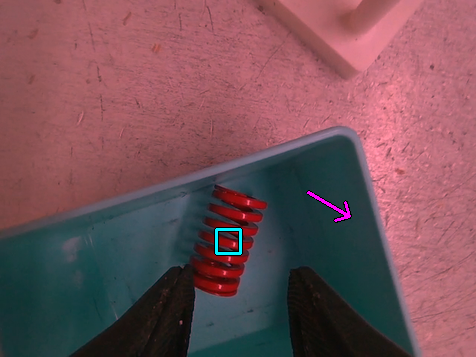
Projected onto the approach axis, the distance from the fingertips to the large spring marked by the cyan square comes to 4.3 cm.
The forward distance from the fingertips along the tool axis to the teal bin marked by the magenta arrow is 3.2 cm.
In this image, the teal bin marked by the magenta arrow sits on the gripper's right.
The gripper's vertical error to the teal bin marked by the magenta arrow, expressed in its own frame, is 0.6 cm up.
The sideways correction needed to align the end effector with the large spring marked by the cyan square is 0.8 cm left.
